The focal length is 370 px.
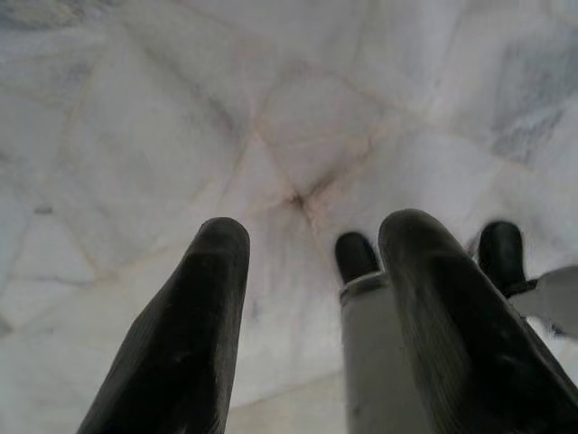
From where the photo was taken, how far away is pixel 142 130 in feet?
2.134

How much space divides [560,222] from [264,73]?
581mm

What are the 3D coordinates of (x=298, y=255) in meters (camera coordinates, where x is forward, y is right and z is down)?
(0.656, 0.012, 0.070)

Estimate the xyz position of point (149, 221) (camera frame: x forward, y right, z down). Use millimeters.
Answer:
(661, -257, 9)

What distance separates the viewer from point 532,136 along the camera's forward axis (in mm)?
634

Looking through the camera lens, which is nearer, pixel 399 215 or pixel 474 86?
pixel 399 215

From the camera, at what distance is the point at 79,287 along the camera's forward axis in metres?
0.676

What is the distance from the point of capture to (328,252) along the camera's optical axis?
654 millimetres

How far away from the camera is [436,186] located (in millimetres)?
641

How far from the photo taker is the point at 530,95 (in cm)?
63.1

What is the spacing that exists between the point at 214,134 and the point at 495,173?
0.497 meters

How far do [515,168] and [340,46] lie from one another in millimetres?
372

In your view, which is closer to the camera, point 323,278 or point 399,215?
point 399,215

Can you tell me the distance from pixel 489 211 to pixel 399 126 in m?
0.217

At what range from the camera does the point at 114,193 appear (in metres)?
0.661

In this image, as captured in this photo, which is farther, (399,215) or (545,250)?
(545,250)

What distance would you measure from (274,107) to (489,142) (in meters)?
0.380

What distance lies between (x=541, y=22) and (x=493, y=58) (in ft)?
0.323

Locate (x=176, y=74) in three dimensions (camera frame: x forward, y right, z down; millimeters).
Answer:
(642, -202, -248)

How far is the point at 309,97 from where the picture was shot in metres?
0.638

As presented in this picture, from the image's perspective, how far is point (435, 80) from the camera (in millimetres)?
632
